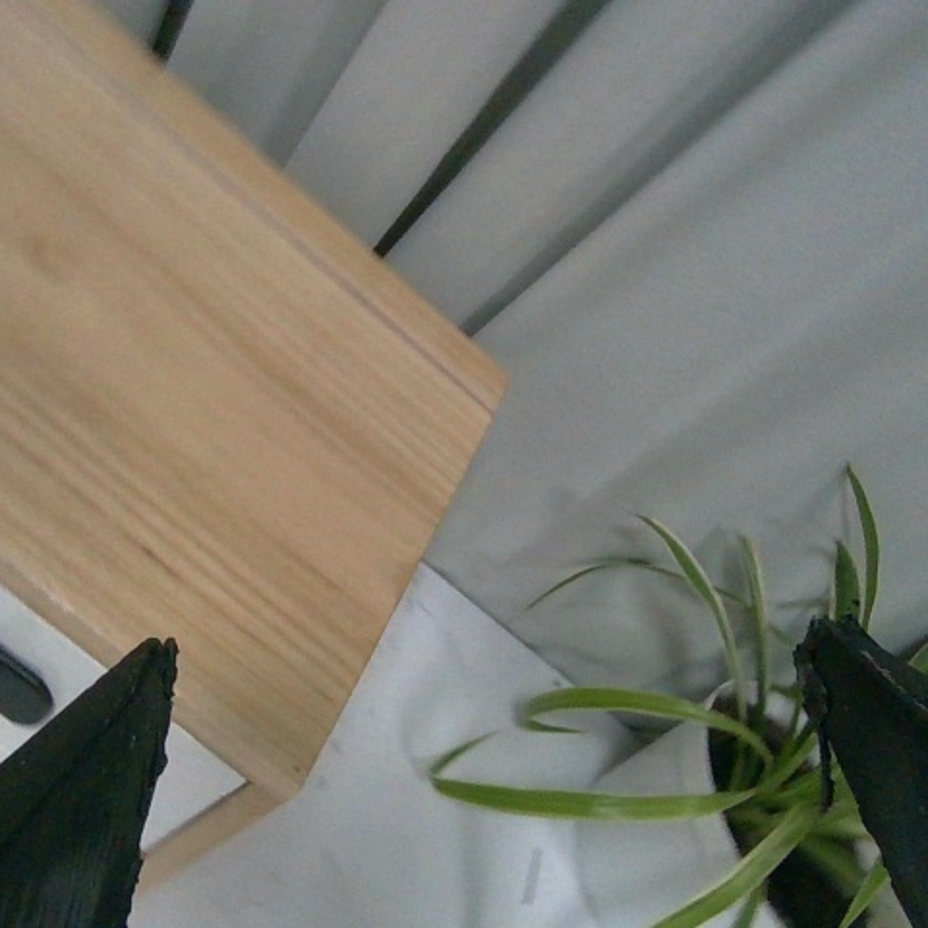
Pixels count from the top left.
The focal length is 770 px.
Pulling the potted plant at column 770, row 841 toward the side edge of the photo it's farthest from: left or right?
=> left
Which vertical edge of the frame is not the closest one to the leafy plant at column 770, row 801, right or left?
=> left
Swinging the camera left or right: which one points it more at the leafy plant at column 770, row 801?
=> right
